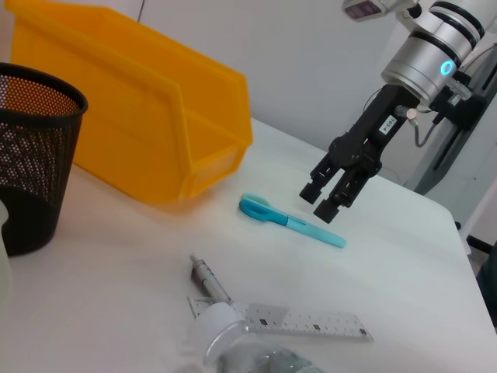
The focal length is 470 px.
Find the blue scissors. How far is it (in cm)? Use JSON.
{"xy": [254, 206], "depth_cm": 48.9}
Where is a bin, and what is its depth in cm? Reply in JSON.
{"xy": [166, 131], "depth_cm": 38.5}
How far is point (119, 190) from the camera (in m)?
0.435
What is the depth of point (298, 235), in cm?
48.9
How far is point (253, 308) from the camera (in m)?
0.341
